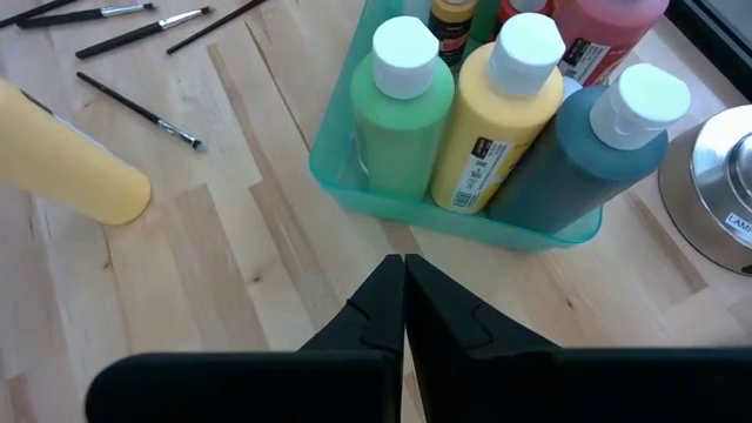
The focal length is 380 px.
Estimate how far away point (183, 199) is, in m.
0.310
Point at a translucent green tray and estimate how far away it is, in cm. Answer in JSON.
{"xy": [335, 163], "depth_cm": 30.0}
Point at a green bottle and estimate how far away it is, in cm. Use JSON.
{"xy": [403, 81], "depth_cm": 15.7}
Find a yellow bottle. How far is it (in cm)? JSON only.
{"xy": [510, 86], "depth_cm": 16.3}
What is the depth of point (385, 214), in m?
0.286
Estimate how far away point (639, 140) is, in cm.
15.3
